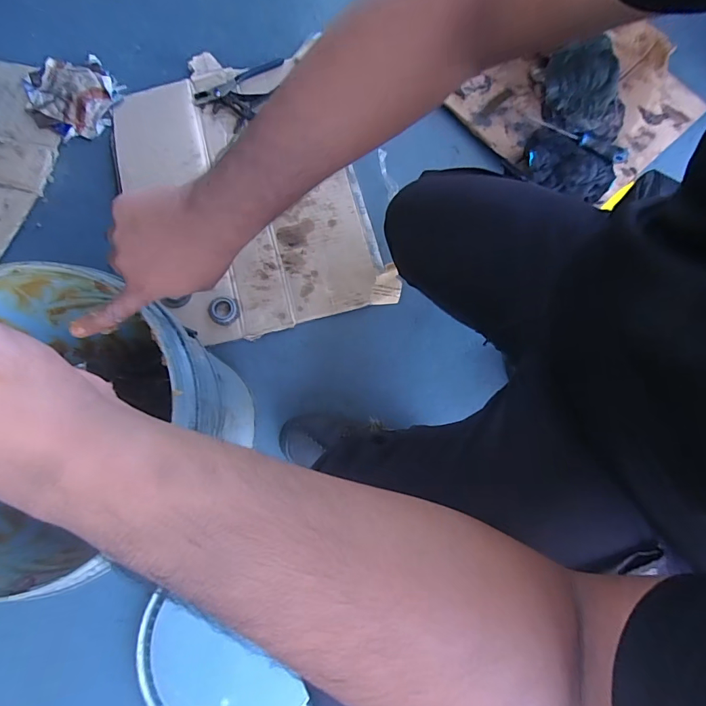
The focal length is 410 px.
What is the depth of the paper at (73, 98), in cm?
85.7
